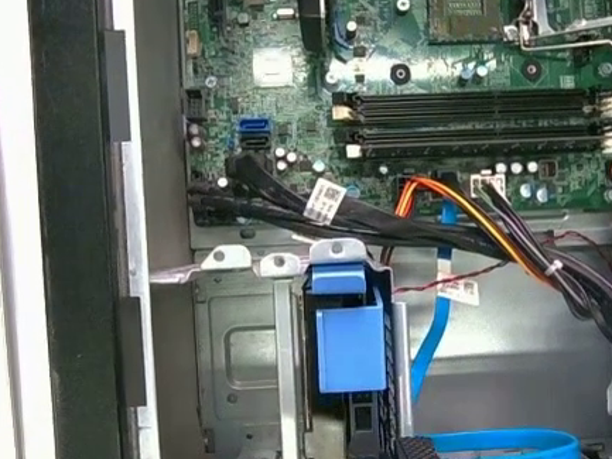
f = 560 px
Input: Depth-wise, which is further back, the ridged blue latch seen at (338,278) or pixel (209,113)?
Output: Pixel (209,113).
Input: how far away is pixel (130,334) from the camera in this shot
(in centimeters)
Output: 16.3cm.
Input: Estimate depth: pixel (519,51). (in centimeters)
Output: 31.2cm.
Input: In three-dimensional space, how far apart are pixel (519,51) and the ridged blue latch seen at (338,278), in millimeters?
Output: 215mm.
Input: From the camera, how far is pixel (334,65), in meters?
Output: 0.316m.
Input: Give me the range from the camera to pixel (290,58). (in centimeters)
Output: 31.7cm.
